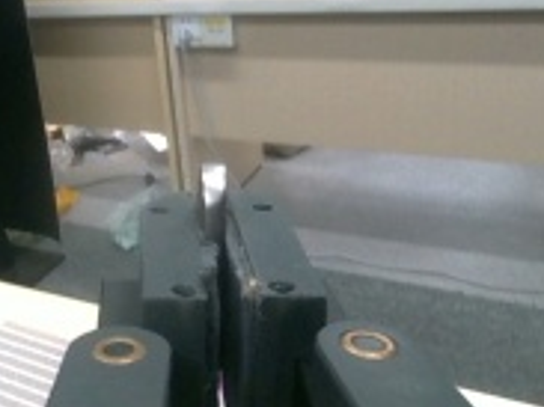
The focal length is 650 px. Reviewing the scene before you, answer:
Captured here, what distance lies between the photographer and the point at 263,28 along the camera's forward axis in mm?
1649

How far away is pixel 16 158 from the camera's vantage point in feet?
5.192

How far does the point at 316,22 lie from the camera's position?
62.92 inches

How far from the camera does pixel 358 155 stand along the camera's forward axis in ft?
8.396

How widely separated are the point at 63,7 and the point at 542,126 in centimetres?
126.6

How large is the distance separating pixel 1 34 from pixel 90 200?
0.917m

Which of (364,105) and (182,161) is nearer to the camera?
(364,105)

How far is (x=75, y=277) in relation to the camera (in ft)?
5.945

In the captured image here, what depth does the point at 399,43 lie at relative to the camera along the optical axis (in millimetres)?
1566

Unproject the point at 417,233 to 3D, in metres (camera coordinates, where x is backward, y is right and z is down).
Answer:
(-2.014, 0.412, 0.087)

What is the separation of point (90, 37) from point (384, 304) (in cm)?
109.5

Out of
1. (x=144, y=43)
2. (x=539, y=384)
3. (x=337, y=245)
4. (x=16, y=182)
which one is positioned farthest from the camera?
(x=337, y=245)

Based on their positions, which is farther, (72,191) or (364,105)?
(72,191)

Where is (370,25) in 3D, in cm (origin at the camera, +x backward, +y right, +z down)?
(-156.4, 21.8, -41.4)

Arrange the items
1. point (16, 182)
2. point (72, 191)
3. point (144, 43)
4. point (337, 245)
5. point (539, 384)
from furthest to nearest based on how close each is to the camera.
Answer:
point (72, 191) → point (337, 245) → point (144, 43) → point (16, 182) → point (539, 384)

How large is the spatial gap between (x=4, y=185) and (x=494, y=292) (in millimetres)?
1280

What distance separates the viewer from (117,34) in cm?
178.5

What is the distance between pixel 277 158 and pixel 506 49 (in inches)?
45.60

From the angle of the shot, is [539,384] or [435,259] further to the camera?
[435,259]

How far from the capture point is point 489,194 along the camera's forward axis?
2.233 metres

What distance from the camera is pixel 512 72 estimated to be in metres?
1.530

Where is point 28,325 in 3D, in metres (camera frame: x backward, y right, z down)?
(-0.547, -0.215, 0.109)

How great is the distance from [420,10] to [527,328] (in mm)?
764
